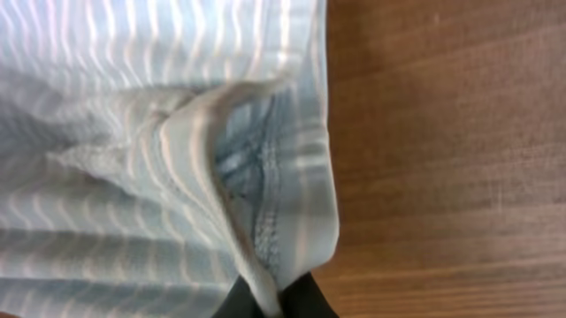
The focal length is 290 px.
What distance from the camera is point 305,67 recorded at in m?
0.12

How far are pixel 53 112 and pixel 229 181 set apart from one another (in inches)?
4.13

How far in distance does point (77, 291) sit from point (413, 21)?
243 mm

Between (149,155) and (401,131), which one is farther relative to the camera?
(149,155)

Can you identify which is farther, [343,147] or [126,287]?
[126,287]

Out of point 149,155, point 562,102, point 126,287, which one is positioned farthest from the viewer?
point 126,287

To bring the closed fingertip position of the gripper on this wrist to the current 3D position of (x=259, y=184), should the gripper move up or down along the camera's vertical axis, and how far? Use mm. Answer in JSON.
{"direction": "up", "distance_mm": 22}

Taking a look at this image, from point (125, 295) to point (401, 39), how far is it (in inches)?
8.10

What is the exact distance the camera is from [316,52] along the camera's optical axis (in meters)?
0.12

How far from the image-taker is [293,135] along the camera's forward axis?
13.0 centimetres

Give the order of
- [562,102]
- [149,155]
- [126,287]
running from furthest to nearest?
1. [126,287]
2. [149,155]
3. [562,102]

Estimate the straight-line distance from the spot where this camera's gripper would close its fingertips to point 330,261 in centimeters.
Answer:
6.0

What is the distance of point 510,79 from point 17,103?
23.8 centimetres

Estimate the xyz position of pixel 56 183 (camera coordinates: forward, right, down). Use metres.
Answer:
(0.166, -0.131, 0.015)

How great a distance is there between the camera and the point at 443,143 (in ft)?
0.39

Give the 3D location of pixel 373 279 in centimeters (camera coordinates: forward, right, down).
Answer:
(14.4, 4.7, 6.1)

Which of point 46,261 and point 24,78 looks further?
point 46,261

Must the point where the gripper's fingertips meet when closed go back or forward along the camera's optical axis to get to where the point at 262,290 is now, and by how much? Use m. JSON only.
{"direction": "back", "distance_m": 0.025}

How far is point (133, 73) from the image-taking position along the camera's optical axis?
0.14 metres

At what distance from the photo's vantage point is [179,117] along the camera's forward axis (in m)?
0.14

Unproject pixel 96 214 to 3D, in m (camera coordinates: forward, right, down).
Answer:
(0.163, -0.105, 0.032)

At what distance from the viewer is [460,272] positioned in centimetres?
13.3

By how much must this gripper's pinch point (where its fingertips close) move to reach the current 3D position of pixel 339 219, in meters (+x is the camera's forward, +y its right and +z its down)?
(0.043, 0.029, -0.005)

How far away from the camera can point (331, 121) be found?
125 mm

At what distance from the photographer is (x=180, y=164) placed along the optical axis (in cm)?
14.1
